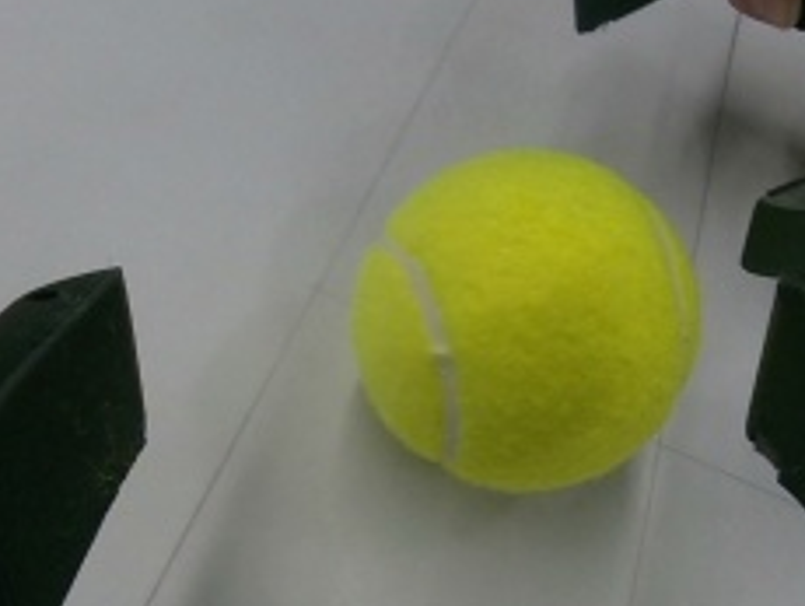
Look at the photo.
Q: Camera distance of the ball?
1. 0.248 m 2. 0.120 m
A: 2
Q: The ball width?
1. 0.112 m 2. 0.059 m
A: 2
